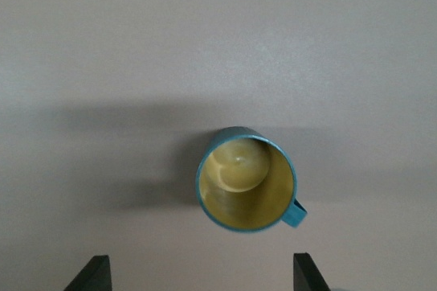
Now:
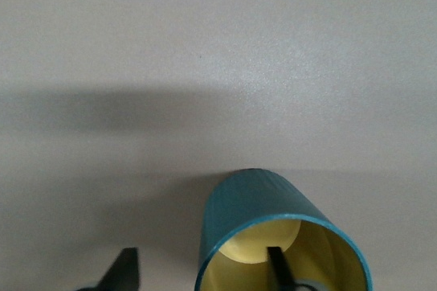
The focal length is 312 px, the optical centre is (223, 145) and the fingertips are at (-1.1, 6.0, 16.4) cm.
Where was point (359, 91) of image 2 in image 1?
[306, 72]
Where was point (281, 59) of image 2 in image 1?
[252, 52]
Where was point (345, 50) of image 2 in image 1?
[294, 45]
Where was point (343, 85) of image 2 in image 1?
[295, 69]
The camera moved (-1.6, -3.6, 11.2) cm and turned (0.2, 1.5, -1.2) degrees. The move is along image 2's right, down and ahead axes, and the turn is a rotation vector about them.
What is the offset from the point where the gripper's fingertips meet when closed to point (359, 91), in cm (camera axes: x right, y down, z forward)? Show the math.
In image 1: (306, 72)
Lens distortion: small
Without the rotation = (306, 72) rotated by (-0.2, -1.5, 1.2) degrees = (299, 75)
Shift in x = 299 - 359 = -60 px
Pixels from centre = 299 - 223 = 76 px
Depth = (focal length * move right - pixels from centre * move ahead) / shift = (312 * (-1.6) - 76 * 11.2) / (-60) = (-499.2 - 851.2) / (-60) = -1350.4 / (-60) = 22.5 cm
Right of the camera = (x - centre x) * depth / focal length = (359 - 223) * 22.5 / 312 = 9.8 cm
Down from the camera = (y - centre y) * depth / focal length = (91 - 145) * 22.5 / 312 = -3.9 cm
Offset = (right, down, depth) - fingertips = (9.8, -3.9, 22.5) - (-1.1, 6.0, 16.4) = (10.9, -9.9, 6.1) cm
Between the fingers? no
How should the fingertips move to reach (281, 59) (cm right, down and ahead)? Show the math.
In image 1: (252, 52)
Lens distortion: small
Without the rotation = (252, 52) rotated by (-0.2, -1.5, 1.2) degrees = (246, 54)
Shift in x = 246 - 281 = -35 px
Pixels from centre = 246 - 223 = 23 px
Depth = (focal length * move right - pixels from centre * move ahead) / shift = (312 * (-1.6) - 23 * 11.2) / (-35) = (-499.2 - 257.6) / (-35) = -756.8 / (-35) = 21.6 cm
Right of the camera = (x - centre x) * depth / focal length = (281 - 223) * 21.6 / 312 = 4.0 cm
Down from the camera = (y - centre y) * depth / focal length = (59 - 145) * 21.6 / 312 = -6.0 cm
Offset = (right, down, depth) - fingertips = (4.0, -6.0, 21.6) - (-1.1, 6.0, 16.4) = (5.1, -12.0, 5.2) cm
Between the fingers? no
